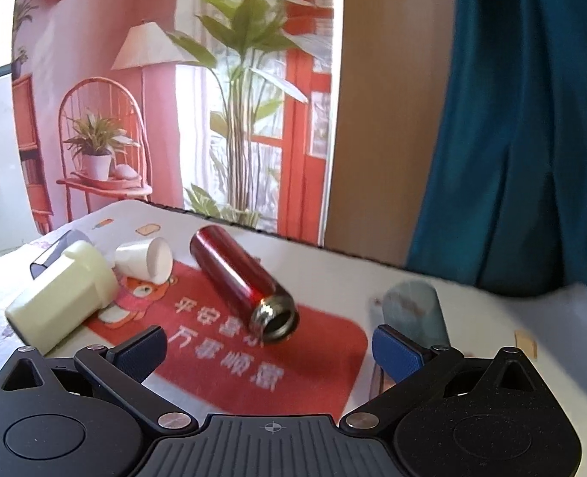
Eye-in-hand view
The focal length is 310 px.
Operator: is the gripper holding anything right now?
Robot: No, there's nothing between its fingers.
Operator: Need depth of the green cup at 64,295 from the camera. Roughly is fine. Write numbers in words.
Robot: Two hundred seventy-five millimetres.
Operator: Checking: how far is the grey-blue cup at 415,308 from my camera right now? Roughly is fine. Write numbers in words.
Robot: Three hundred thirteen millimetres.
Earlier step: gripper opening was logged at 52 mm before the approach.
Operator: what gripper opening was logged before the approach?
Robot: It was logged at 52 mm.
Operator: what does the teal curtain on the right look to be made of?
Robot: fabric
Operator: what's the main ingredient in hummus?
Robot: chickpeas
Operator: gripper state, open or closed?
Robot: open
